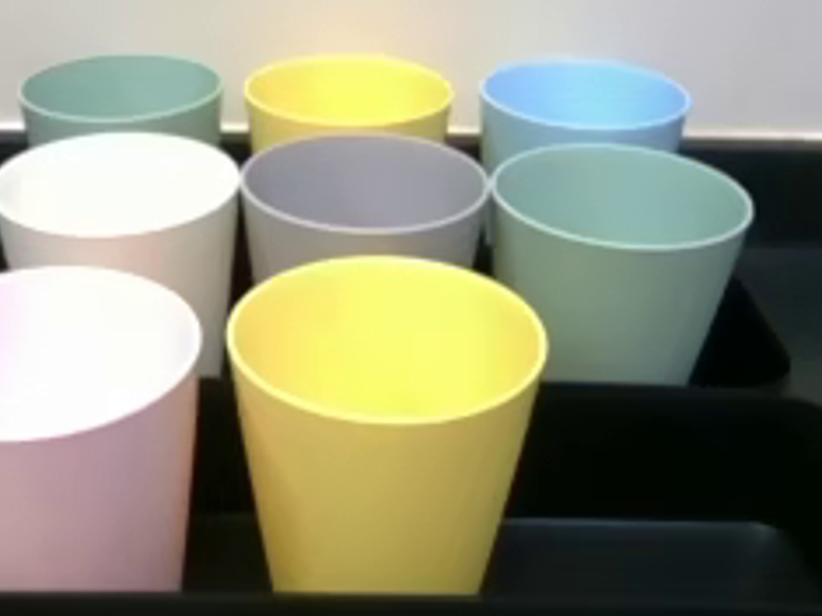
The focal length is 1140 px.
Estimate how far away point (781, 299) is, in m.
0.462
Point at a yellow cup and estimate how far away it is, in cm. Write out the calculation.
Position in the image: (386, 348)
Endpoints: (386, 257), (386, 589)
Apparent size = 589 - 257 = 332 px
True size ~ 8.6 cm
Distance = focal length * true size / apparent size = 1140 * 8.6 / 332 = 29.5 cm
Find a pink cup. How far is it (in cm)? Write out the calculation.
Position in the image: (29, 372)
Endpoints: (34, 271), (34, 586)
Apparent size = 586 - 271 = 315 px
True size ~ 7.9 cm
Distance = focal length * true size / apparent size = 1140 * 7.9 / 315 = 28.6 cm
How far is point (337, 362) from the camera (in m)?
0.304
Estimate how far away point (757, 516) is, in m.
0.335
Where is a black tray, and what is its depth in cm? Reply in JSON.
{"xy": [722, 575], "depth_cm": 32.4}
